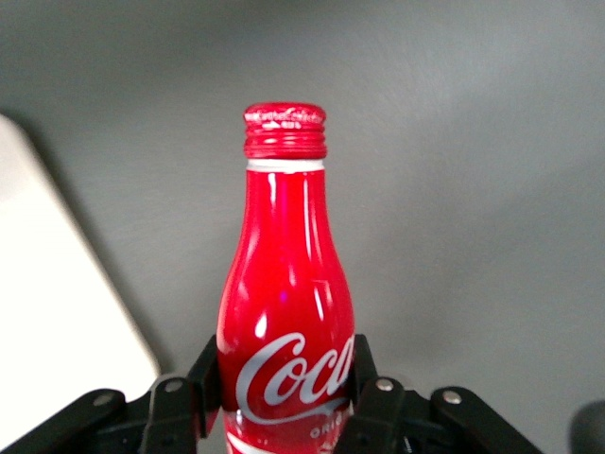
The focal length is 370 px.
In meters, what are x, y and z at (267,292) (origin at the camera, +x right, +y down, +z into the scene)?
(-0.012, 0.020, 0.112)

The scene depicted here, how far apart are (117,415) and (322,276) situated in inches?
2.77

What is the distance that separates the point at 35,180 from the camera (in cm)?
28.6

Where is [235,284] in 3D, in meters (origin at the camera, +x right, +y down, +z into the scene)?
(-0.023, 0.018, 0.119)

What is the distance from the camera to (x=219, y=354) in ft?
0.40

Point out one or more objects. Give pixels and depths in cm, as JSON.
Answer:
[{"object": "bottle", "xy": [284, 312], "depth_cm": 11.0}]

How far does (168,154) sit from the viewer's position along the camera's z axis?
282 millimetres

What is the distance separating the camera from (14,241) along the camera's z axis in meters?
0.29

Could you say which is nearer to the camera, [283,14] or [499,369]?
[283,14]

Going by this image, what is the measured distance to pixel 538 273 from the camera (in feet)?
0.95

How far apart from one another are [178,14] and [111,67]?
0.214 feet

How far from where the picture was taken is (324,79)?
0.27 metres

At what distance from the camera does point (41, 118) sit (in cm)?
28.1

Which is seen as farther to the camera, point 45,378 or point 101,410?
point 45,378

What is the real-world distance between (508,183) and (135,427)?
29.0 cm

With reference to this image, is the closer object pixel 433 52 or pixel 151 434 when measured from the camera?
pixel 151 434

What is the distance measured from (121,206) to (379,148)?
208 millimetres

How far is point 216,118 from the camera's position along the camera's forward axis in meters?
0.28
